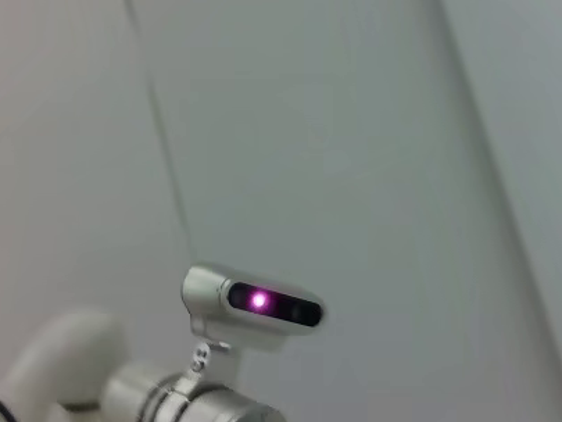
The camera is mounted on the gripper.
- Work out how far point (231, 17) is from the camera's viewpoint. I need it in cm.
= 92.0
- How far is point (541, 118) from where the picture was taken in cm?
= 87.3
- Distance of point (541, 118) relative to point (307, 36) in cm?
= 27.1
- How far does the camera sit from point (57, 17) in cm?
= 89.0
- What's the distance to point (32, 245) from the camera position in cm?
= 85.6
